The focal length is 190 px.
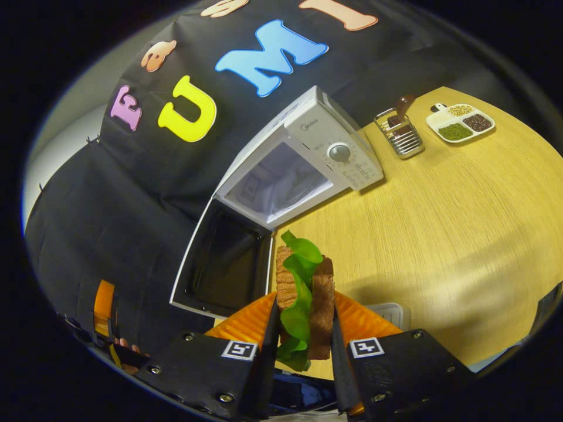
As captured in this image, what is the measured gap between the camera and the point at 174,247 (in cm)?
120.5

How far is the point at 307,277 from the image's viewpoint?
0.12m

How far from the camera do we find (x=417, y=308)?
0.17 metres

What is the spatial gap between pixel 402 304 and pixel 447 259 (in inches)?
3.91

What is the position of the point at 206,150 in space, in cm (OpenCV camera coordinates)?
(-35.2, -31.7, 78.1)

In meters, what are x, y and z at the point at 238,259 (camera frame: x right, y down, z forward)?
(-0.107, 0.136, 0.441)

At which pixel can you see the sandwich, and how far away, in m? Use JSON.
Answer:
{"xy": [305, 299], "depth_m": 0.105}

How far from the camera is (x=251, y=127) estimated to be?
2.209 feet

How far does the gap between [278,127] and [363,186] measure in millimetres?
231

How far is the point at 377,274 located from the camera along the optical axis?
260 mm

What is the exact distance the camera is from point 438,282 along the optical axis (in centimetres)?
17.2

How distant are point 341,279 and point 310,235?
16.3cm

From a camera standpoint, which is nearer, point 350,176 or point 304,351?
point 304,351

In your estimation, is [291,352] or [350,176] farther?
[350,176]

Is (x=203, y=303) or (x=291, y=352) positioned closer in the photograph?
(x=291, y=352)

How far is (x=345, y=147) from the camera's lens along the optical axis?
1.060 feet

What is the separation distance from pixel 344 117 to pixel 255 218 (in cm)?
38.2

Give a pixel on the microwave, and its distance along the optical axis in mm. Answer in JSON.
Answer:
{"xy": [312, 158], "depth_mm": 369}

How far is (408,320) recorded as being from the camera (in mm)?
170
